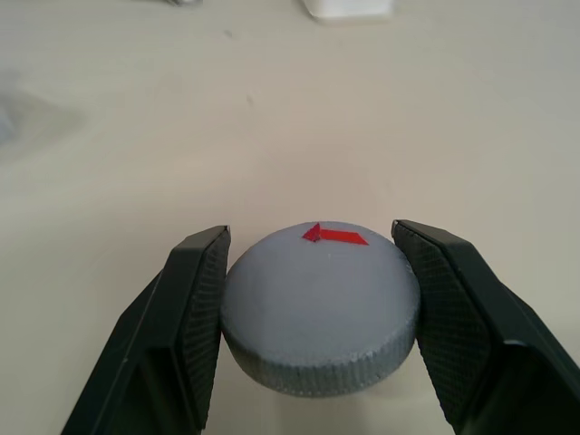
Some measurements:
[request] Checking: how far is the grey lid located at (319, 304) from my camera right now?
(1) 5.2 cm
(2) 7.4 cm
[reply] 2
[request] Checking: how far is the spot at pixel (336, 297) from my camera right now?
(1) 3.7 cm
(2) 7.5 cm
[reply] 2
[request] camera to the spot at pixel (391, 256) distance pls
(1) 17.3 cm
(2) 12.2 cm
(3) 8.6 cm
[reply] 3
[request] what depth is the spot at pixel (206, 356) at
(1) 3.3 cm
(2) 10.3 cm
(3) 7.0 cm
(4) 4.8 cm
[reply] 3
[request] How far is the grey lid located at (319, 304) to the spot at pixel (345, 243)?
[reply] 2.0 cm
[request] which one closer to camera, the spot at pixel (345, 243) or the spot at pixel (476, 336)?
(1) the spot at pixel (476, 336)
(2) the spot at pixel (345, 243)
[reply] 1
